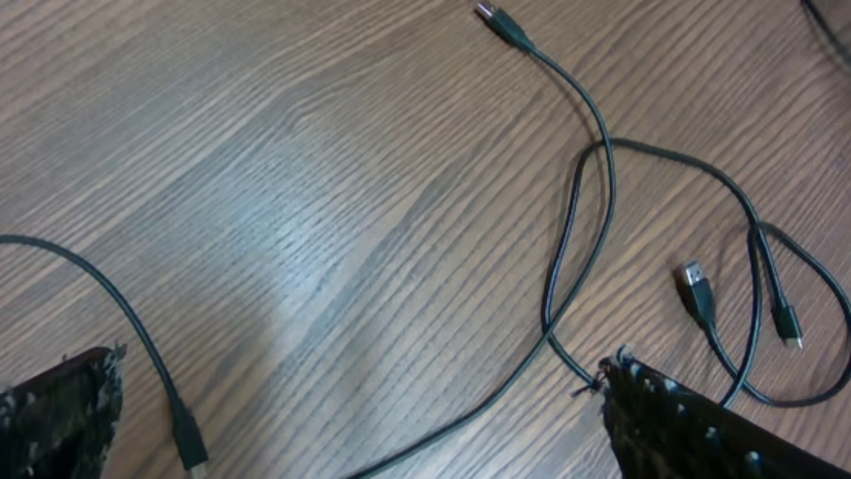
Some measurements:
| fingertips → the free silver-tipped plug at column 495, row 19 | 0.315m |
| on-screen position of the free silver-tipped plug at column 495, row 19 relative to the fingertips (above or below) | above |
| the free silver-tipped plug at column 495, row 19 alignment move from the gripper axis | right: 0.088m, then up: 0.034m |
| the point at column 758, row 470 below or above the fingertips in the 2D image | below |
